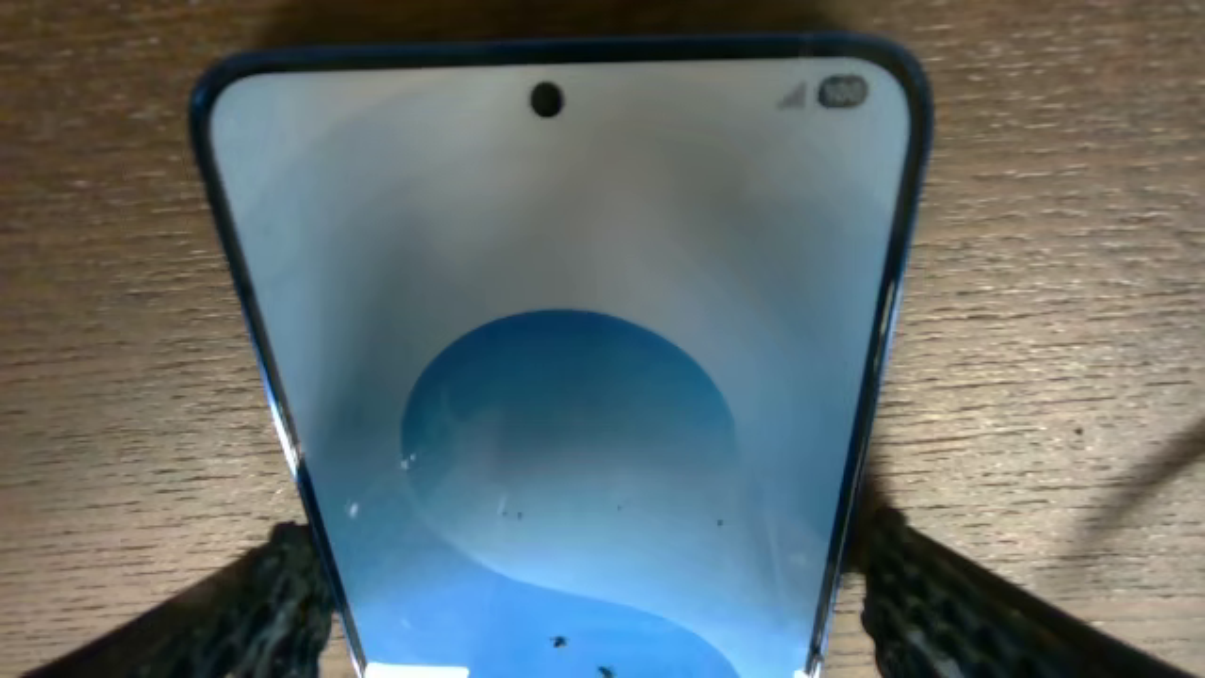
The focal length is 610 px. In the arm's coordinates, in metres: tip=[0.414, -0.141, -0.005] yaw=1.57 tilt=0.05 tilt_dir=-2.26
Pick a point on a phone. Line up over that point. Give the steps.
Phone: at (567, 234)
Going straight down, the gripper lands at: (597, 556)
Offset right in the picture ≈ -0.004 m
Offset up in the picture ≈ 0.054 m
Picture right, in the arm's axes = (cos(yaw), sin(yaw)) = (cos(1.57), sin(1.57)) = (0.001, 1.000)
Picture up, in the arm's axes = (-sin(yaw), cos(yaw)) = (-1.000, 0.001)
Move = offset right · picture right + offset up · picture up = -0.004 · (0.001, 1.000) + 0.054 · (-1.000, 0.001) = (-0.054, -0.004) m
Goal = tip + move = (0.414, -0.141) + (-0.054, -0.004) = (0.360, -0.145) m
Distance to move = √((-0.054)² + (-0.004)²) = 0.054 m
Lined up to begin with (within 0.02 m)? 0.054 ≥ 0.02, so no
